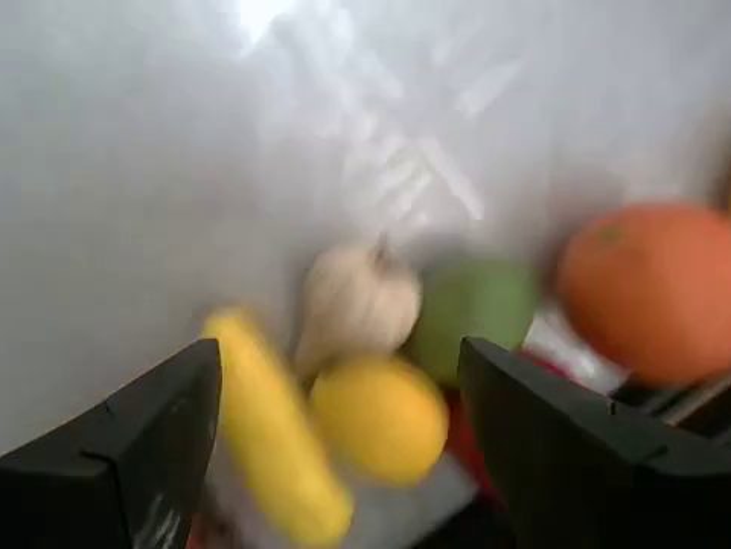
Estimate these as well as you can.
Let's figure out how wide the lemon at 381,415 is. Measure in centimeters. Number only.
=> 6.2
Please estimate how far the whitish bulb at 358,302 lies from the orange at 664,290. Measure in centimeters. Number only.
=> 12.1
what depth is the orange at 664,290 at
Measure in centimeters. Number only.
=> 19.3
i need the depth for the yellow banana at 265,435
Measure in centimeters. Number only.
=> 20.8
